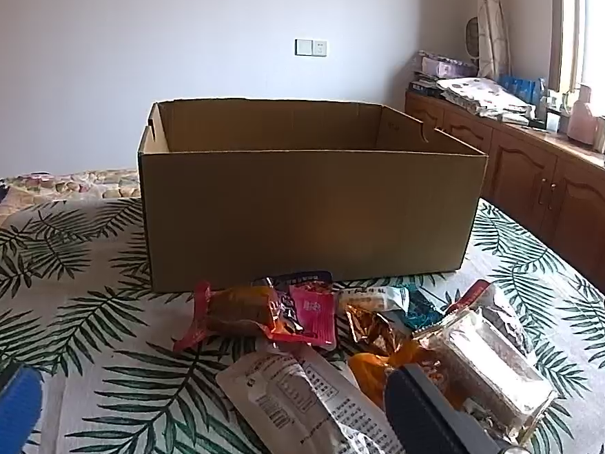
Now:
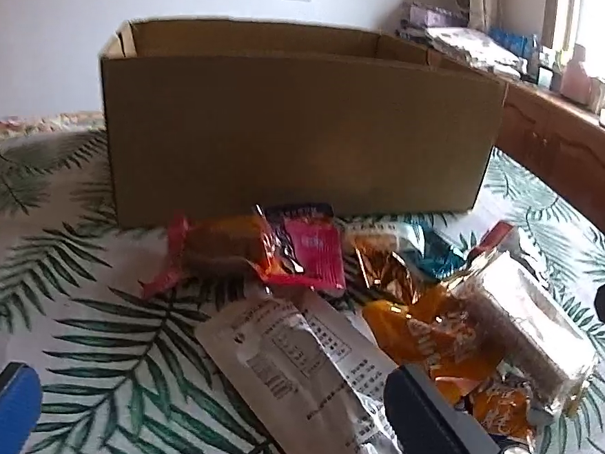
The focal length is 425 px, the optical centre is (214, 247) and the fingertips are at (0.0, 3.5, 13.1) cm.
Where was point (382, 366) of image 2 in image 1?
[361, 403]
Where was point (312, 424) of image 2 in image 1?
[304, 446]
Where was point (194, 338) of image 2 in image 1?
[215, 382]
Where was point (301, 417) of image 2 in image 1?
[296, 441]
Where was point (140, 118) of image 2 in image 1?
[171, 203]
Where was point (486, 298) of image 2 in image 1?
[452, 350]
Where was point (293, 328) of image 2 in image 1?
[292, 375]
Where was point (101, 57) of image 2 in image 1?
[139, 153]
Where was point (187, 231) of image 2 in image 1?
[210, 297]
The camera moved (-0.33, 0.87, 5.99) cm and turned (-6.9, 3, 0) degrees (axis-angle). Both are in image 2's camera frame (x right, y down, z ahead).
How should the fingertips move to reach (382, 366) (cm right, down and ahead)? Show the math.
Match in image 1: (361, 403)
Lens distortion: large, but it mostly cancels out here
Corrected for the turn = (361, 403) rotated by (6.9, -3, 0) degrees = (332, 345)
Parallax in x = 332 - 382 = -50 px
Pixels from centre = 332 - 214 = 118 px
Depth = (focal length * move right - pixels from centre * move ahead) / parallax = (425 * (-0.33) - 118 * 5.99) / (-50) = (-140.25 - 706.82) / (-50) = -847.07 / (-50) = 16.9 cm
Right of the camera: about 7.3 cm
Down from the camera: about 5.2 cm
Offset = (right, down, depth) - fingertips = (7.3, 5.2, 16.9) - (0.0, 3.5, 13.1) = (7.3, 1.7, 3.8) cm
Would the fingertips close on that exact spot? no
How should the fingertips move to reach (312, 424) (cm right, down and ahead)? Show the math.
Match in image 1: (304, 446)
Lens distortion: too large to triangulate
Depth by eye: about 16.1 cm
Right of the camera: about 4.0 cm
Down from the camera: about 7.3 cm
Offset = (right, down, depth) - fingertips = (4.0, 7.3, 16.1) - (0.0, 3.5, 13.1) = (4.0, 3.8, 3.0) cm
Would the fingertips close on that exact spot? no
